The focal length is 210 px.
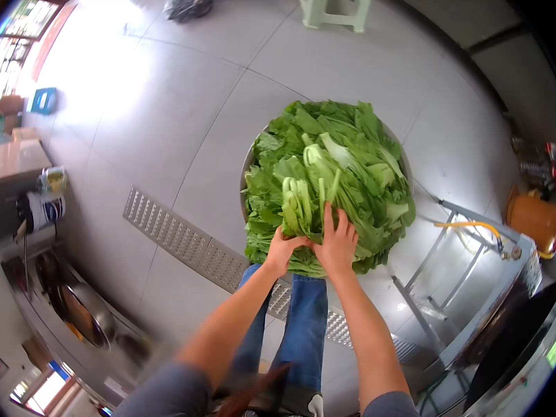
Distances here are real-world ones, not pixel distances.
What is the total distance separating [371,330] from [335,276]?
0.14 m

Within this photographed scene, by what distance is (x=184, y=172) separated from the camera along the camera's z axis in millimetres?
1001

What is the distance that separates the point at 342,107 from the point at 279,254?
21.29 inches

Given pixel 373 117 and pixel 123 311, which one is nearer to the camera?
pixel 373 117

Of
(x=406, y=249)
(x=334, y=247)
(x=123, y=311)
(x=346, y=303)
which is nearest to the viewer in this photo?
(x=346, y=303)

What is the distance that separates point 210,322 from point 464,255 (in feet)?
5.18

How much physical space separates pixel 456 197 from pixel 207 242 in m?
1.44

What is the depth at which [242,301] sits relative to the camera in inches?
14.15

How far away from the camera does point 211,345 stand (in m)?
0.26

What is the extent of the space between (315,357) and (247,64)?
1.21m

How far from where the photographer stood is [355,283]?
397mm

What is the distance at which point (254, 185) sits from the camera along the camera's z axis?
562 mm

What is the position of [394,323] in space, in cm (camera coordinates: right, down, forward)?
(86.0, 81.8, 121.1)

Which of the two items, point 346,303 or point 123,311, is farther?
point 123,311

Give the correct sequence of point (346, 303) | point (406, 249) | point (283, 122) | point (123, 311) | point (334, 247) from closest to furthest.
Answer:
point (346, 303) → point (334, 247) → point (283, 122) → point (406, 249) → point (123, 311)

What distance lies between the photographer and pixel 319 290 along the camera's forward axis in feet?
2.73

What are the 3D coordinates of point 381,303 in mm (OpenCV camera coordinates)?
(665, 591, 1141)

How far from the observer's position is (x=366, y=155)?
621mm

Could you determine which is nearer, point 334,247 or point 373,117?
point 334,247

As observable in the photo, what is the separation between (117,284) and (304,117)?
1579 millimetres

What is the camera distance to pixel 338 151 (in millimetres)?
588

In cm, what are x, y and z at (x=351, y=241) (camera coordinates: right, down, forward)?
(16.4, 7.3, 44.9)

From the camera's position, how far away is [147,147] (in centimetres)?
98.7
